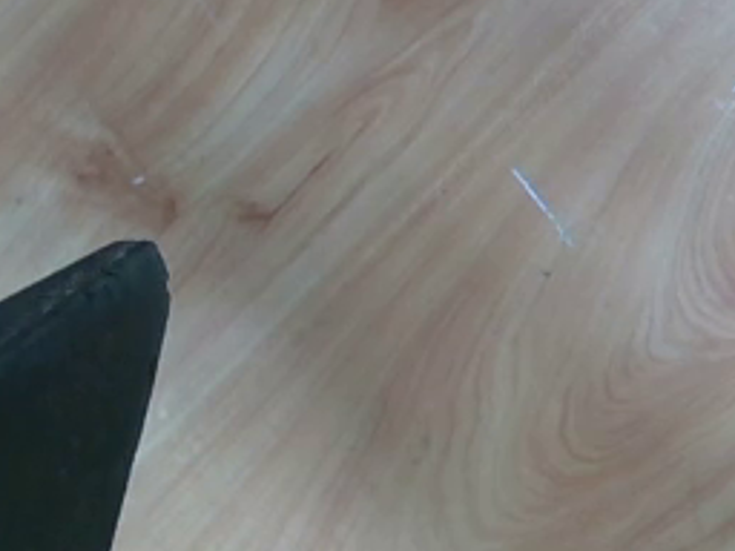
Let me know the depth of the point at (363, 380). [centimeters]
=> 27.0
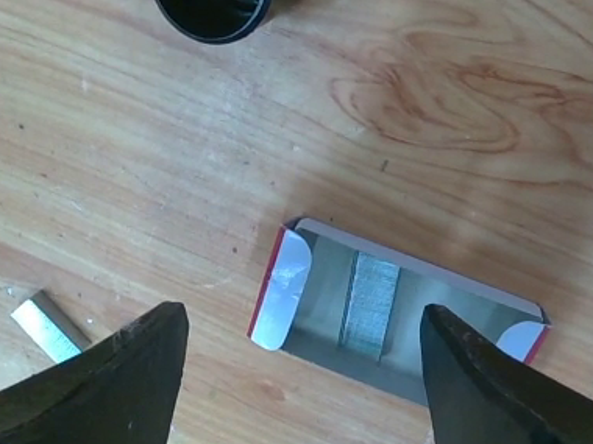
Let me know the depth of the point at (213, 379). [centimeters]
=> 19.7
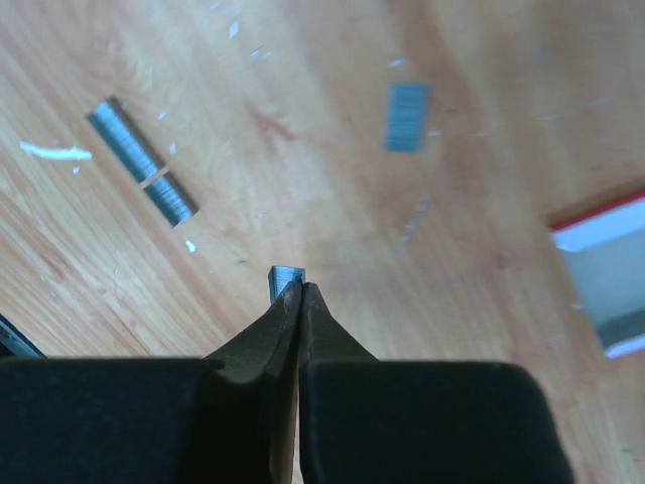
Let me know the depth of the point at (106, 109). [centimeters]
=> 15.9
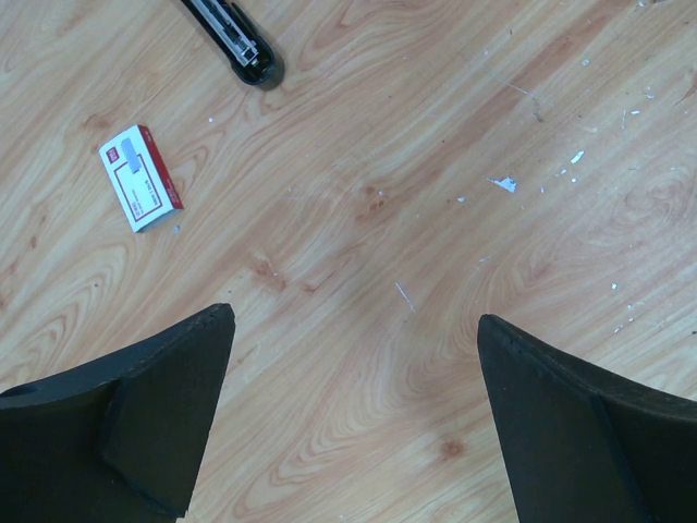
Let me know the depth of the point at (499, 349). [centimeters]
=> 12.7
